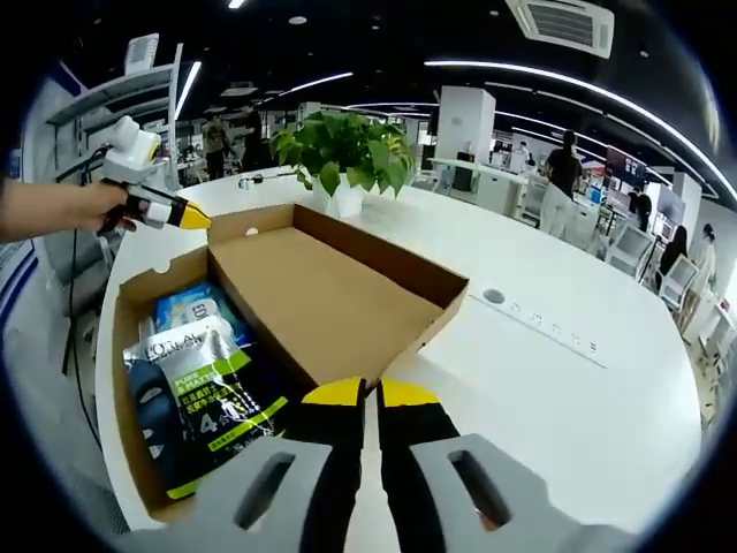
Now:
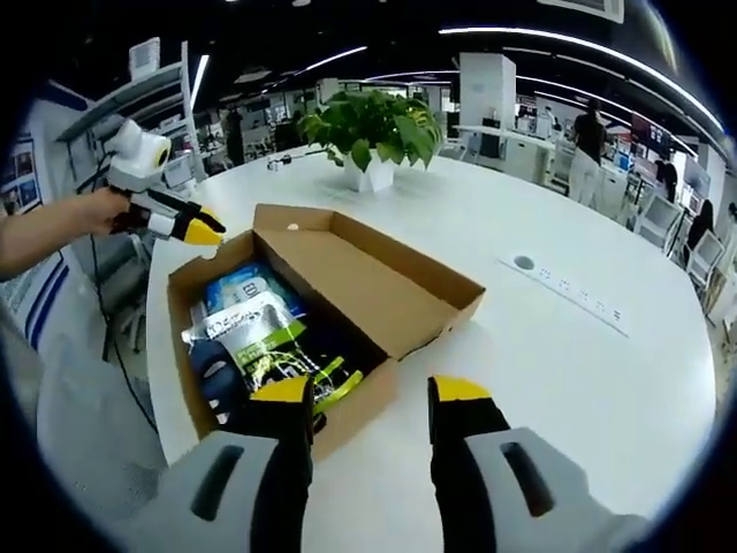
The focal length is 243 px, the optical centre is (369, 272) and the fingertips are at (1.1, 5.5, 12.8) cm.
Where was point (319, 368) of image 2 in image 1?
[259, 408]
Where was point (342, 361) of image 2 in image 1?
[285, 402]
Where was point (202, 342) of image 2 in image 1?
[141, 364]
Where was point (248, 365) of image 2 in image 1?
[184, 396]
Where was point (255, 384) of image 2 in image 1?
[189, 418]
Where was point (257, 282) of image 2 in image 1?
[207, 304]
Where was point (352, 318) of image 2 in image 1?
[292, 353]
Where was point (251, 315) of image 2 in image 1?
[194, 339]
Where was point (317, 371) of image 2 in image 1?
[256, 412]
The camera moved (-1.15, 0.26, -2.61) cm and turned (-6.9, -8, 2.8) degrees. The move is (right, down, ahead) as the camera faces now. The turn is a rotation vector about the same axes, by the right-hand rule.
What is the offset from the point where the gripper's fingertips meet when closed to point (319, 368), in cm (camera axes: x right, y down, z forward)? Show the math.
Match in image 1: (259, 408)
Lens distortion: too large to triangulate
Estimated depth ~ 18.9 cm
Right of the camera ~ -4.2 cm
Down from the camera ~ 8.0 cm
Offset = (right, down, depth) - fingertips = (-4.2, 8.0, 18.9) - (1.1, 5.5, 12.8) = (-5.3, 2.5, 6.1) cm
Is that point where the fingertips would close? no
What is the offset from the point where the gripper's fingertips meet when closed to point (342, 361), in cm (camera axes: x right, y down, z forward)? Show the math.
Match in image 1: (285, 402)
Lens distortion: too large to triangulate
Estimated depth ~ 19.6 cm
Right of the camera ~ -2.3 cm
Down from the camera ~ 7.5 cm
Offset = (right, down, depth) - fingertips = (-2.3, 7.5, 19.6) - (1.1, 5.5, 12.8) = (-3.4, 2.0, 6.8) cm
Is that point where the fingertips would close? no
